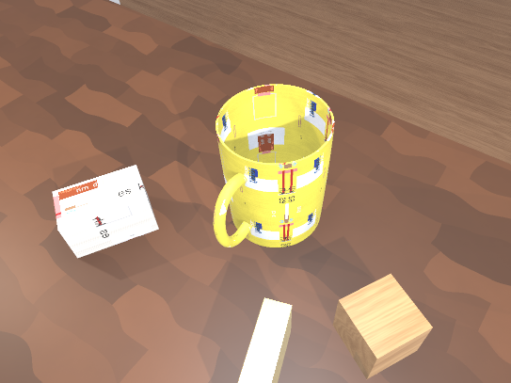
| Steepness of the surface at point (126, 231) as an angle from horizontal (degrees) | 90 deg |
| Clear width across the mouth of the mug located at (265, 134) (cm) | 9 centimetres |
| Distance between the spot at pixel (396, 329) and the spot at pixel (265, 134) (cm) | 22 centimetres |
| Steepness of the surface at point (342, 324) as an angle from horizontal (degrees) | 90 deg |
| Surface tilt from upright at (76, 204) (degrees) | 90 deg |
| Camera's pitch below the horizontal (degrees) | 51 deg |
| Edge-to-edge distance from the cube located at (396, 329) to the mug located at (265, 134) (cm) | 8 centimetres |
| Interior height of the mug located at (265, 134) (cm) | 12 centimetres |
